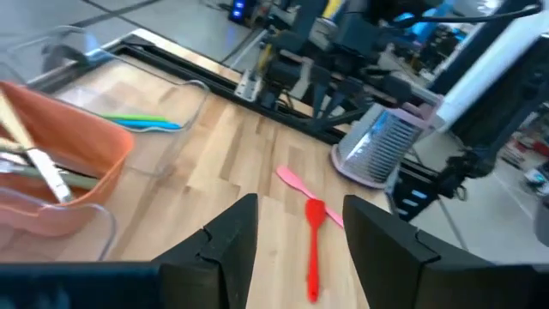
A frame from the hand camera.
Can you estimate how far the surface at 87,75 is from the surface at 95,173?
Roughly 27.1cm in a straight line.

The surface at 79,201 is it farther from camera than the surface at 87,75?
Nope.

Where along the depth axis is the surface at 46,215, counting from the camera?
27.3cm, roughly.

